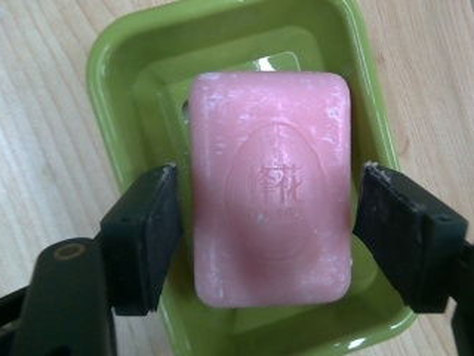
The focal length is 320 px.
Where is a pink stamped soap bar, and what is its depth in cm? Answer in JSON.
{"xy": [271, 184], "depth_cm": 8.2}
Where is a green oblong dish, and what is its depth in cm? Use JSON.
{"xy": [116, 67], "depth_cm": 10.1}
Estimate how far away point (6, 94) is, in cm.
12.9
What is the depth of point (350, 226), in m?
0.088
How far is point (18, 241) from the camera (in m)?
0.131
